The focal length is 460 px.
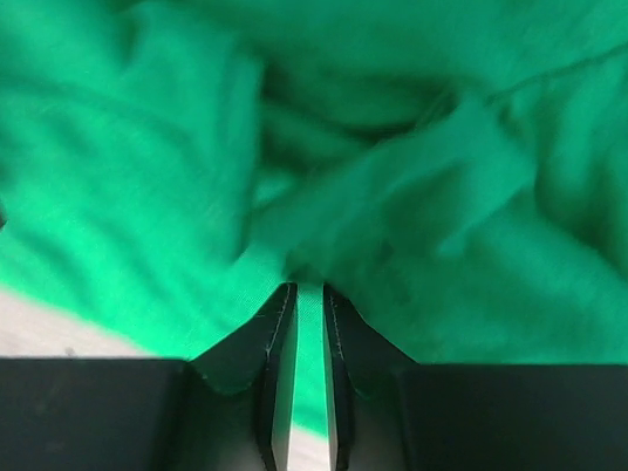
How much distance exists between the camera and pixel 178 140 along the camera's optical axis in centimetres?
12.5

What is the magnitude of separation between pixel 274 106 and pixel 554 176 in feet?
0.237

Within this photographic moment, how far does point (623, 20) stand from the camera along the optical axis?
91mm

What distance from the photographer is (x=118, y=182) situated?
141 millimetres

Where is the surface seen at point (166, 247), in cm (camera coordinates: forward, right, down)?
(15.7, -5.0, 0.4)

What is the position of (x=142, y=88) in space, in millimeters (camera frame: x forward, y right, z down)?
(117, -44, -38)

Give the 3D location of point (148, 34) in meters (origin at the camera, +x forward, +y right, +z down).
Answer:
(0.108, -0.039, -0.047)

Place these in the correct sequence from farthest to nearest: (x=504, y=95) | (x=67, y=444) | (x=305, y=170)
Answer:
1. (x=305, y=170)
2. (x=504, y=95)
3. (x=67, y=444)

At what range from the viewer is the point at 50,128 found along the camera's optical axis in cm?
13.1

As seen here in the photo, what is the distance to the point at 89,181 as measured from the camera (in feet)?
0.470

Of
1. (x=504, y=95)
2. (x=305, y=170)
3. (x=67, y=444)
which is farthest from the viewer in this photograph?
(x=305, y=170)

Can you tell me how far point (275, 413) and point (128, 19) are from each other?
0.095 meters

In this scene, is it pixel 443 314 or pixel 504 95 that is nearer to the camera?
pixel 504 95

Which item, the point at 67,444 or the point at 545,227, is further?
the point at 545,227

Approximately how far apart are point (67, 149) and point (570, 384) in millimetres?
142

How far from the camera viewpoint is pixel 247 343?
94mm

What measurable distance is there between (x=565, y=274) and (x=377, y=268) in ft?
0.157

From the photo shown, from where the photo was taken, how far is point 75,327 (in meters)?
0.240

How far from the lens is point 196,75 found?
0.111 m

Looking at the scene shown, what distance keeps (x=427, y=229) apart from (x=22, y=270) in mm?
158

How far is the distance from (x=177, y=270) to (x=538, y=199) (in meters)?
0.118

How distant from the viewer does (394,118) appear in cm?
11.3
